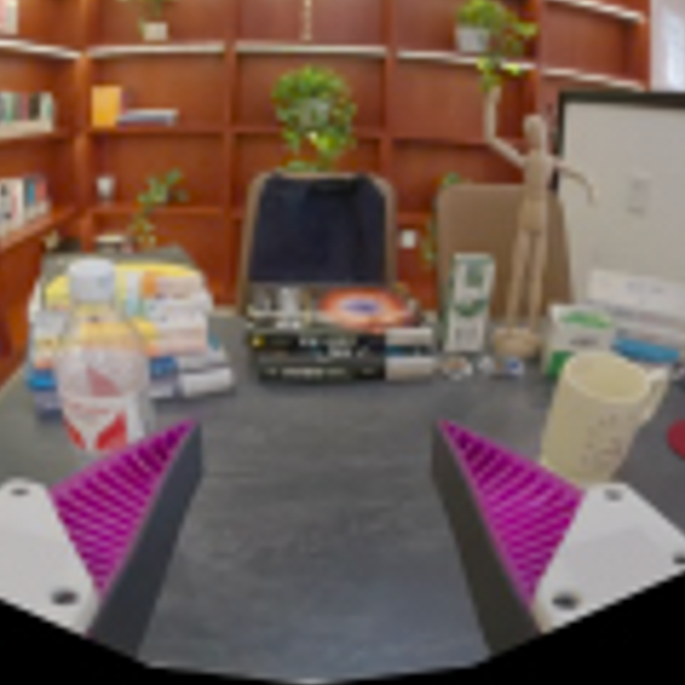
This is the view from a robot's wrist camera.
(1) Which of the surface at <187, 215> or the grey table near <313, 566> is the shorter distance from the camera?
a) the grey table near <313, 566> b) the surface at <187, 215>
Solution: a) the grey table near <313, 566>
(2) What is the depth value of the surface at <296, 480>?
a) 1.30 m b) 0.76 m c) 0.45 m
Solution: c) 0.45 m
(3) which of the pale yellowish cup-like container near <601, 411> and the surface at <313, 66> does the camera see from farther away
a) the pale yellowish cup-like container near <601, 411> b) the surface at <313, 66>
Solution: b) the surface at <313, 66>
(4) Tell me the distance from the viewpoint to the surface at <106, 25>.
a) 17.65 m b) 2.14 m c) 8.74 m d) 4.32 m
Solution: b) 2.14 m
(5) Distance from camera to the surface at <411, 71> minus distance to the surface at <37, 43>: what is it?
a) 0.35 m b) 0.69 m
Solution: b) 0.69 m
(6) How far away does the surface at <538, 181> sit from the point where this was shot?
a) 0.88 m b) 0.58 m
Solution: b) 0.58 m
